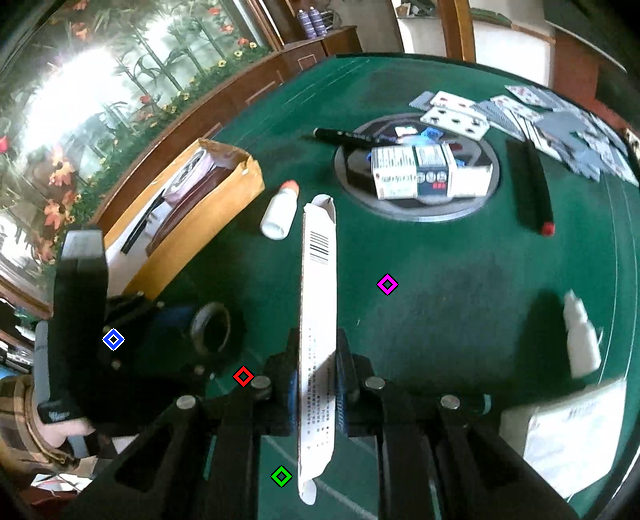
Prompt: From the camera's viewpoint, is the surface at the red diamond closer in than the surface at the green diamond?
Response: No.

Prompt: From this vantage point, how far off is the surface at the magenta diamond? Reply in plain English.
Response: 7.2 in.

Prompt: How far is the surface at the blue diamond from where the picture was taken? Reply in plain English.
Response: The surface at the blue diamond sits about 5.2 in away.

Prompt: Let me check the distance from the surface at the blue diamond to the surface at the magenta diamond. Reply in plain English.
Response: My estimate is 8.5 in.

